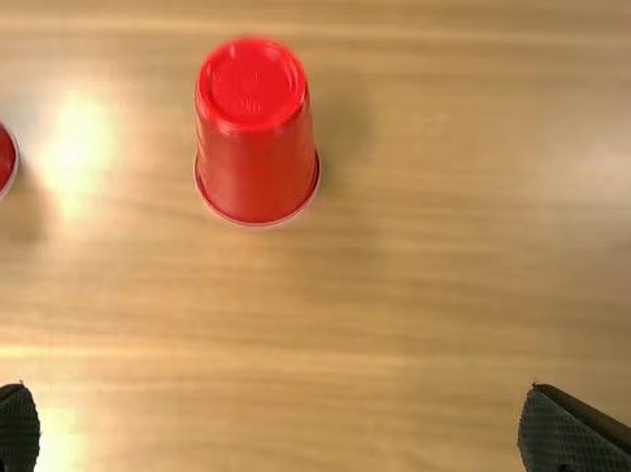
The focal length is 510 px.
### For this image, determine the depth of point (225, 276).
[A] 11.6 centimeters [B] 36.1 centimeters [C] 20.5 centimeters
B

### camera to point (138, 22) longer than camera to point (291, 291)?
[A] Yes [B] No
A

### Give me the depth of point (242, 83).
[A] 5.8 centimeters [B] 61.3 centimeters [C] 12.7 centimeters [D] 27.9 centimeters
D

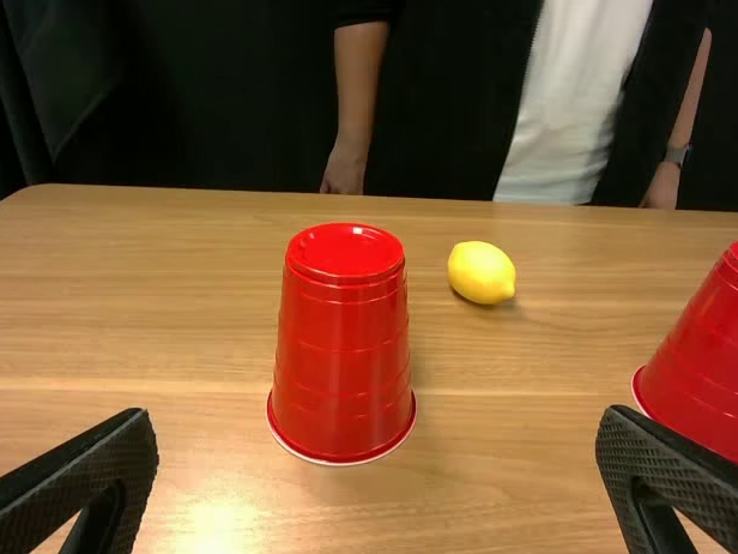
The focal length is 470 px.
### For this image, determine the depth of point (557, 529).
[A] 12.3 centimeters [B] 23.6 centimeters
B

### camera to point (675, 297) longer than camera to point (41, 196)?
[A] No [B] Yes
A

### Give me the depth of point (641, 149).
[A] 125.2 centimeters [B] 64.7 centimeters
B

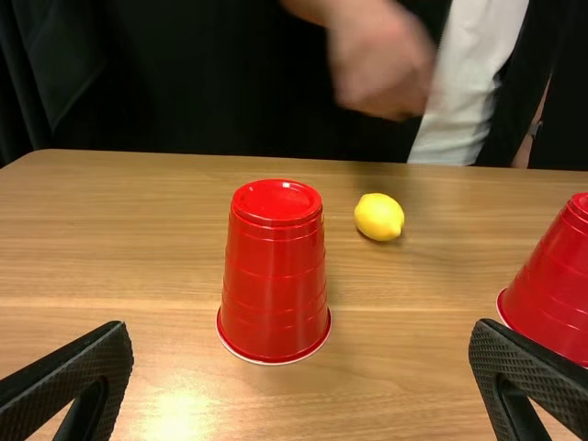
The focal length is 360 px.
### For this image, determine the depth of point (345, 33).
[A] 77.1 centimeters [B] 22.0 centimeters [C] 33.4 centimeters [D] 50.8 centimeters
C

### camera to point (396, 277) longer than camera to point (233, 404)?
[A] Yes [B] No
A

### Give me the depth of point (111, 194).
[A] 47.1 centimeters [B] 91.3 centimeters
A

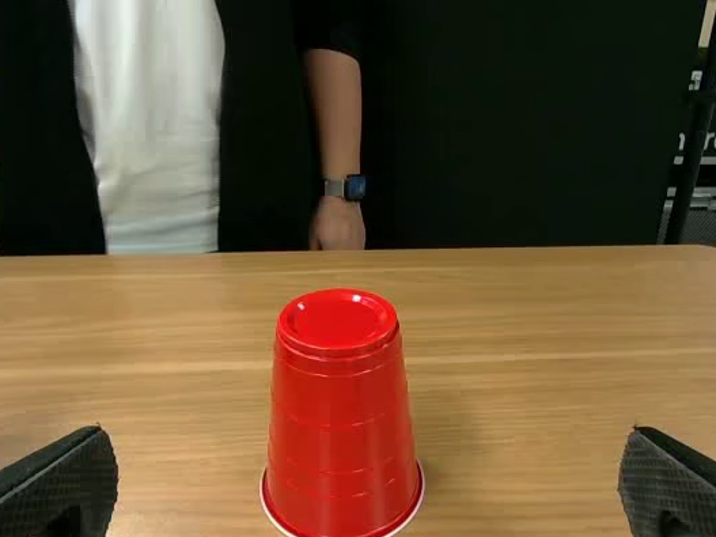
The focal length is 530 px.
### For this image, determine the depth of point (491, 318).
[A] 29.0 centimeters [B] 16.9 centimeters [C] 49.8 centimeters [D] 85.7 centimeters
C

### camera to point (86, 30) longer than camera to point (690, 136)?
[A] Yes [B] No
B

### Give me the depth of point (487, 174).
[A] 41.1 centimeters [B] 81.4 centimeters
B

